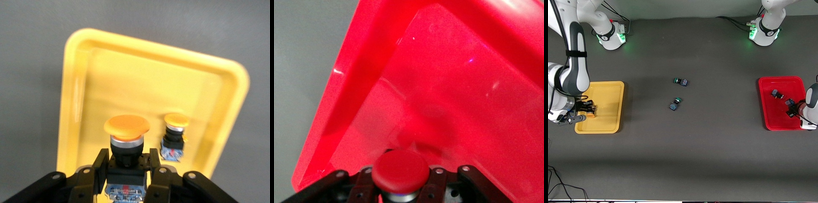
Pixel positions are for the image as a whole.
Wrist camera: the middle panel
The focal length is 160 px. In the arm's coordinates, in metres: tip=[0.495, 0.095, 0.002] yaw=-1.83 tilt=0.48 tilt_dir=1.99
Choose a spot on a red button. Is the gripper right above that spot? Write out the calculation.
Red button: pixel (400, 170)
Spot straight below the gripper: (404, 158)
Offset right in the image ≈ 0.023 m (measured parallel to the ground, though from here the point appears left of the landing spot)
Offset up in the image ≈ 0.041 m (measured parallel to the ground, though from here the point appears below the landing spot)
Image right, in the arm's axes = (cos(yaw), sin(yaw)) = (cos(-1.83), sin(-1.83)) = (-0.256, -0.967)
Image up, in the arm's axes = (-sin(yaw), cos(yaw)) = (0.967, -0.256)
Move = offset right × image right + offset up × image up = 0.023 × (-0.256, -0.967) + 0.041 × (0.967, -0.256) = (0.034, -0.033) m
Goal = tip + move = (0.495, 0.095) + (0.034, -0.033) = (0.529, 0.062) m
Distance to move = √(0.034² + (-0.033)²) = 0.047 m
Lined up (within 0.02 m)? 0.047 ≥ 0.02, so no
